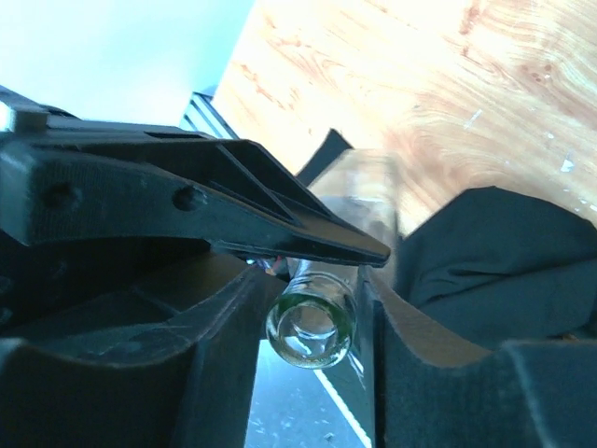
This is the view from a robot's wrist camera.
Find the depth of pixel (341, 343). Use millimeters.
134 mm.
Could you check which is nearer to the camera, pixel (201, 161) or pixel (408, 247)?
Pixel (201, 161).
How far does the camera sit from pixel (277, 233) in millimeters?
137 mm.
